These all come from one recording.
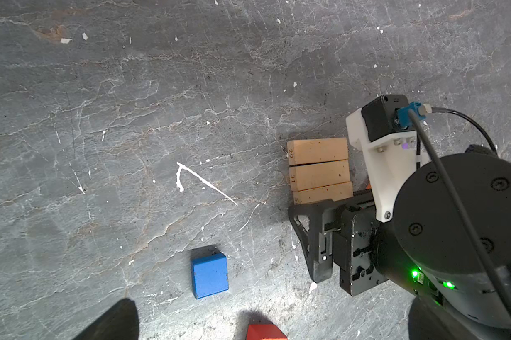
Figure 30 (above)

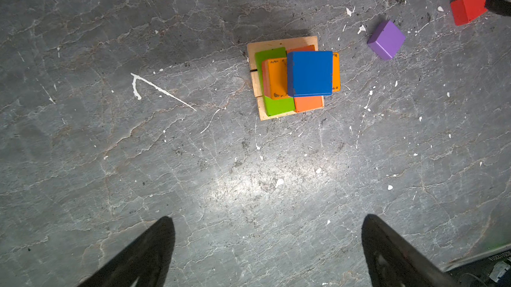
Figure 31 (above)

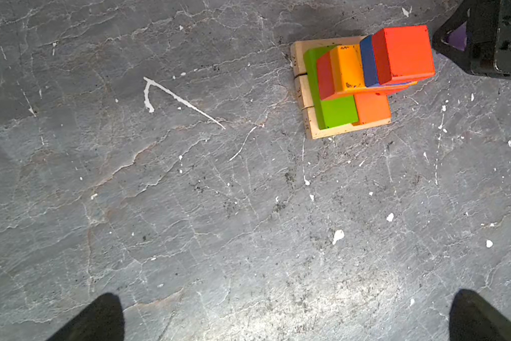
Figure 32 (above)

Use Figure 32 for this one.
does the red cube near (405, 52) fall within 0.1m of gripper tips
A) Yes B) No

B

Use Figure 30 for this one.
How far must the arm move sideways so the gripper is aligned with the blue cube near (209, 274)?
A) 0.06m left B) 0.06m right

A

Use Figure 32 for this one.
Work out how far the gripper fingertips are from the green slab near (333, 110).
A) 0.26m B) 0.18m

B

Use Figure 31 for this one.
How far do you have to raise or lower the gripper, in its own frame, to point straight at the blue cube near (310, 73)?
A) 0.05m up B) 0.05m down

A

